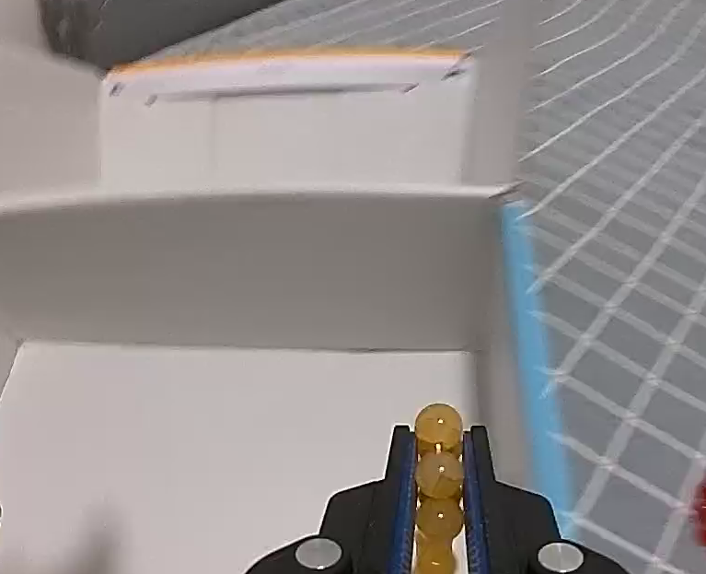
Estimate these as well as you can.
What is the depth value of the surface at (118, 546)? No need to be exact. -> 27cm
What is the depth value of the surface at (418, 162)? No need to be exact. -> 47cm
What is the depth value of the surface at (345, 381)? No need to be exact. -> 33cm
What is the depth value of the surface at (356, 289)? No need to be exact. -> 30cm
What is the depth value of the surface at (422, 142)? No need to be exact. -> 46cm
